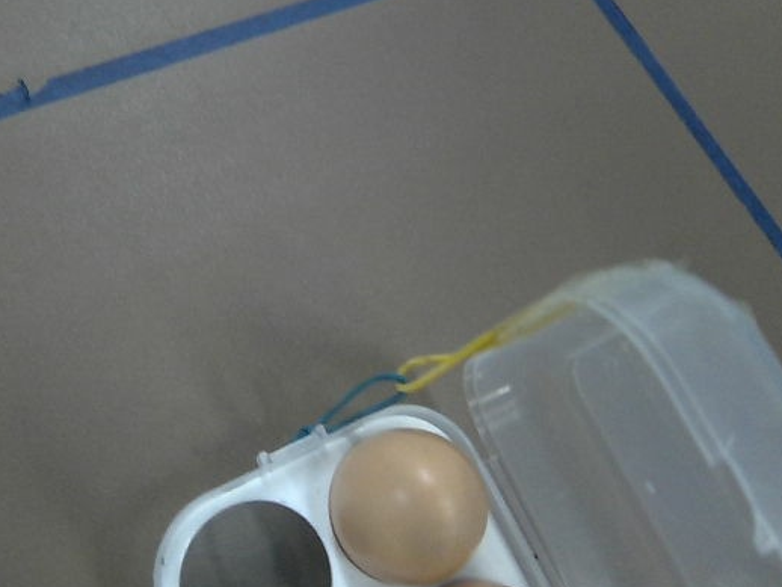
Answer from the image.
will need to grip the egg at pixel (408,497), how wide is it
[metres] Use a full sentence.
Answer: A grasp on the egg at pixel (408,497) requires a jaw opening of about 0.044 m.
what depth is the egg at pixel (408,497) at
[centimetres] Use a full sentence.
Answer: The depth of the egg at pixel (408,497) is 18.6 cm.
